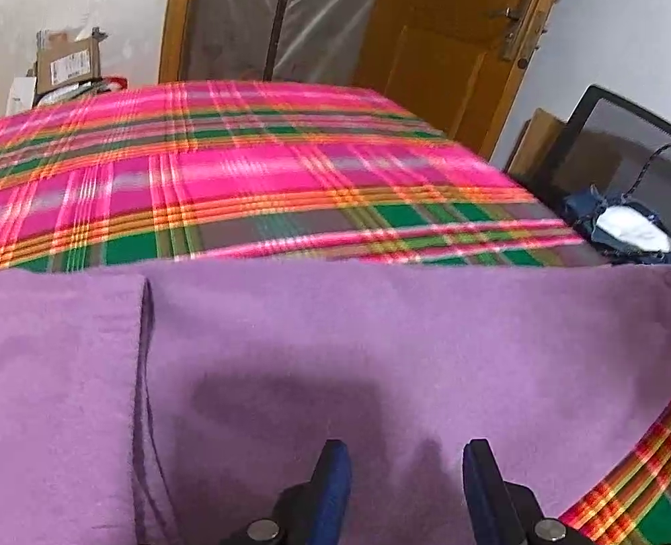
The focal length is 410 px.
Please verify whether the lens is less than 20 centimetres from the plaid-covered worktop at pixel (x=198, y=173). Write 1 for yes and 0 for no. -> 0
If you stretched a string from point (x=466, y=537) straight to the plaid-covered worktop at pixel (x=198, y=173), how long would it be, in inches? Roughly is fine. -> It comes to 13 inches.
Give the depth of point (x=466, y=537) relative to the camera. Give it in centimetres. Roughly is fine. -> Roughly 12 centimetres from the viewpoint.
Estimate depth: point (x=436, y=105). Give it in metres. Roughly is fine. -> Somewhere near 1.13 metres.
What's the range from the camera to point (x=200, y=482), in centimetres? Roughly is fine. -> Maybe 13 centimetres.
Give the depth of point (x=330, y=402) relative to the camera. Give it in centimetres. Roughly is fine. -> It's 16 centimetres away.
